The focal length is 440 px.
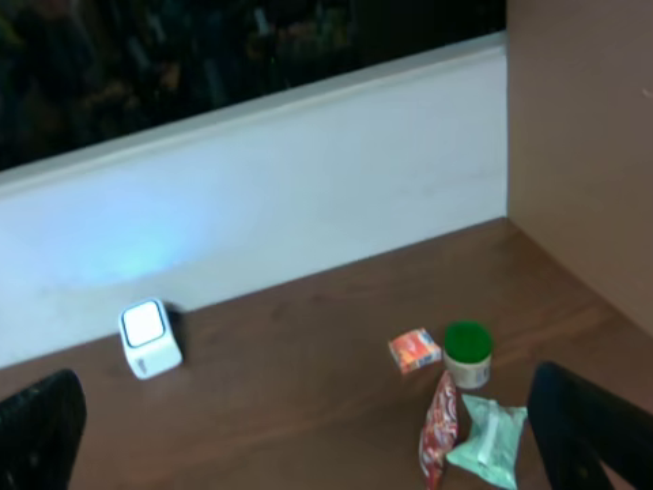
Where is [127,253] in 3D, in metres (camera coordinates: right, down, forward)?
(-0.376, 0.017, 0.808)

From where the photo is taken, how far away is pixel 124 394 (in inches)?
30.38

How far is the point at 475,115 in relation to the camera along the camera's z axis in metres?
0.855

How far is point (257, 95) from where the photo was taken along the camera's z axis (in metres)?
0.781

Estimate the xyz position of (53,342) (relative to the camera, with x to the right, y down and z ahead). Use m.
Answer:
(-0.567, 0.203, 0.879)

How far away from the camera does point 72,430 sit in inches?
3.40

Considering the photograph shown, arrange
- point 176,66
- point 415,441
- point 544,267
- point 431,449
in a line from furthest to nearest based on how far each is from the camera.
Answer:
point 544,267
point 176,66
point 415,441
point 431,449

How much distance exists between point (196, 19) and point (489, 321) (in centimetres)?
70.1

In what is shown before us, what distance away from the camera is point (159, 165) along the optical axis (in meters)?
0.736

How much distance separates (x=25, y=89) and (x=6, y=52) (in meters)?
0.057

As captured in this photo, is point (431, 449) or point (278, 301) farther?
point (278, 301)

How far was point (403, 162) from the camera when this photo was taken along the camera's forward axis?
0.865 meters

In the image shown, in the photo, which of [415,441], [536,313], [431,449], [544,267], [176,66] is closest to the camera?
[431,449]

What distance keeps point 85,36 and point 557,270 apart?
91.3 centimetres

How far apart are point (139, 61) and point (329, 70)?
32.6cm

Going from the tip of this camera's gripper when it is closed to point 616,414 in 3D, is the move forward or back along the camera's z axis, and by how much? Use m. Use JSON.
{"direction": "back", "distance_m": 0.022}

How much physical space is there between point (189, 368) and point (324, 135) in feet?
1.601

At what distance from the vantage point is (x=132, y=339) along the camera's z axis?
2.540 feet

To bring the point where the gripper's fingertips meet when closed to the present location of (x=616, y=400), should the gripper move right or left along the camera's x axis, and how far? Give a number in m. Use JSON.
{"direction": "right", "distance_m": 0.055}

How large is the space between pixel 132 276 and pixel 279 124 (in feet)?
1.345

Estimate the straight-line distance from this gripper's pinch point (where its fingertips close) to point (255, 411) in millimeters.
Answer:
661

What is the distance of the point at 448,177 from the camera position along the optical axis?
0.913m

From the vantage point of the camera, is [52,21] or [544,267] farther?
[544,267]

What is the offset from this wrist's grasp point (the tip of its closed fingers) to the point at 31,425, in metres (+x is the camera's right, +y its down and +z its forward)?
(-0.045, -0.003, -0.022)

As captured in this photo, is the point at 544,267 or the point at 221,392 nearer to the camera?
the point at 221,392

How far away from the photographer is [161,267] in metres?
0.842

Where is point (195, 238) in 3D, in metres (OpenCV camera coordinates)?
(-0.251, -0.012, 0.828)
